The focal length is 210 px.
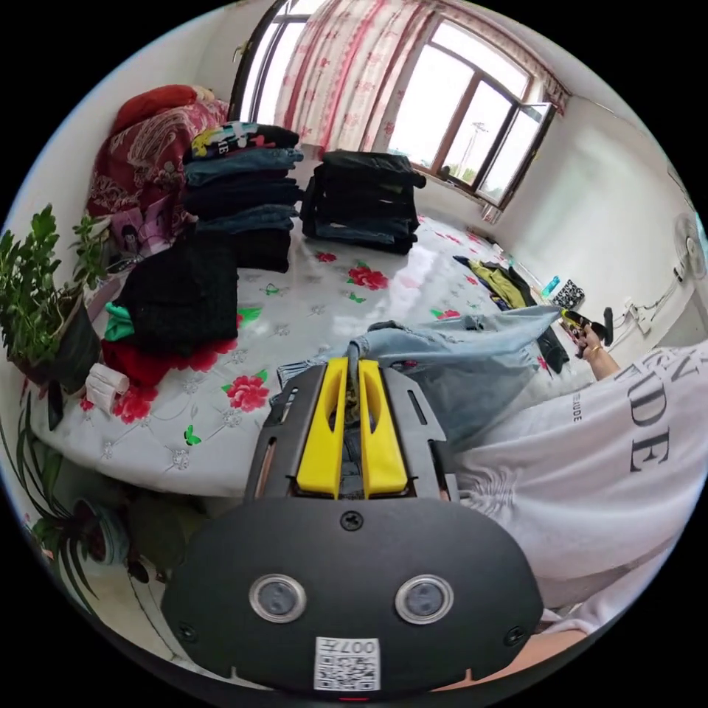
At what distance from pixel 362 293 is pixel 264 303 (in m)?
0.291

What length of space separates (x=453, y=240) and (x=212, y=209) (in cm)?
156.7

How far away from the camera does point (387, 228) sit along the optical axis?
718 mm

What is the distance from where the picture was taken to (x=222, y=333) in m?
0.376

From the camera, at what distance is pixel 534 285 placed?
61.56 inches

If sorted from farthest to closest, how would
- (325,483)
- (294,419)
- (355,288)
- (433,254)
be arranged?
(433,254) > (355,288) > (294,419) > (325,483)

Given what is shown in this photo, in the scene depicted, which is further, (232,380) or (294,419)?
(232,380)

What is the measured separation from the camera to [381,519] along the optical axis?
4.6cm

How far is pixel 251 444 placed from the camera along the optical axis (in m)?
0.301

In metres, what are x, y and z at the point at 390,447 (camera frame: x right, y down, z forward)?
(0.013, 0.032, 0.072)

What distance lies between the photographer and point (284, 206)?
1.807ft

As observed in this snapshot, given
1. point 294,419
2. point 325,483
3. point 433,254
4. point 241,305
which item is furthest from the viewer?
point 433,254

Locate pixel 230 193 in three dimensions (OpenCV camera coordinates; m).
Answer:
(-0.355, -0.468, 0.406)

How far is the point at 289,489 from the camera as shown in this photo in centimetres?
5.8

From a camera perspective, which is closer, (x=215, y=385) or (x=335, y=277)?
(x=215, y=385)

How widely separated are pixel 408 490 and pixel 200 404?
397 millimetres

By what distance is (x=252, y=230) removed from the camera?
0.531m

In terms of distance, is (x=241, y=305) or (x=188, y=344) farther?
(x=241, y=305)

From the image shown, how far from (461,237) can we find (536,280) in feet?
3.414

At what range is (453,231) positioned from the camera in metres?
1.601

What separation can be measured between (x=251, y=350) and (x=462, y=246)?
1636 millimetres

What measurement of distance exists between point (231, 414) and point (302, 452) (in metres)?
0.328

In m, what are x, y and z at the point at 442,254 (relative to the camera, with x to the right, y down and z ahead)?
(0.506, -0.617, 1.062)
